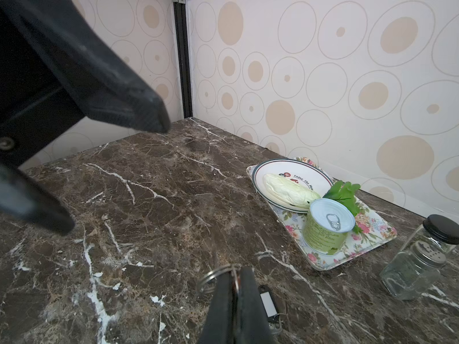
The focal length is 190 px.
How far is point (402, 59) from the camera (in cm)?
40.0
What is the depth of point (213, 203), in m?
0.435
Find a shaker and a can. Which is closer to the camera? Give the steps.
Shaker: pixel (417, 261), depth: about 26.6 cm
Can: pixel (328, 228), depth: about 31.6 cm
Compare the depths: 26.6 < 31.6
Answer: shaker
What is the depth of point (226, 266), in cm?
32.2
